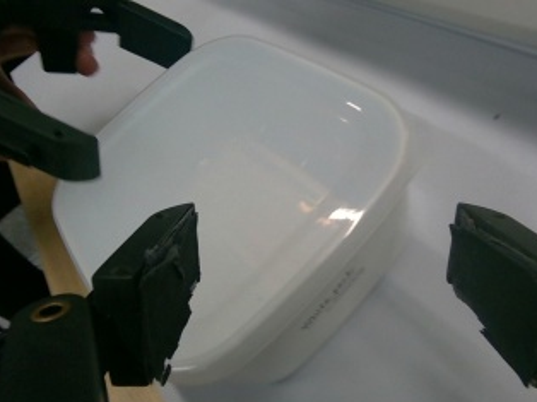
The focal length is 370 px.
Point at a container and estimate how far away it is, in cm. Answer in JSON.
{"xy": [255, 171], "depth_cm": 12.9}
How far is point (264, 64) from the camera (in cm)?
15.3
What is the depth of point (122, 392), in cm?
17.2
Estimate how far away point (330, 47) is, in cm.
24.3
